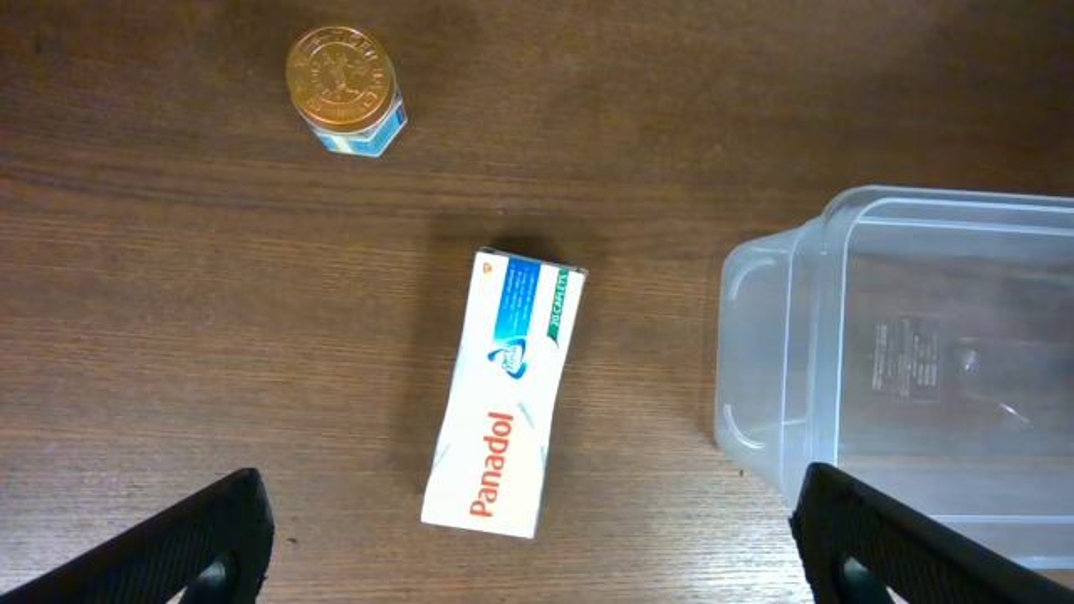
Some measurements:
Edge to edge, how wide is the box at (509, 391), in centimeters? 4.5 centimeters, roughly.
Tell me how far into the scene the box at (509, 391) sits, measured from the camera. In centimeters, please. Estimated at 23.4 centimeters.
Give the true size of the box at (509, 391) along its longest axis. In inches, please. Around 4.7 inches, longest side.
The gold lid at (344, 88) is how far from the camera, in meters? Maybe 0.207 meters.
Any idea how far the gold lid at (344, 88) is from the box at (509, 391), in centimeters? 13.8 centimeters
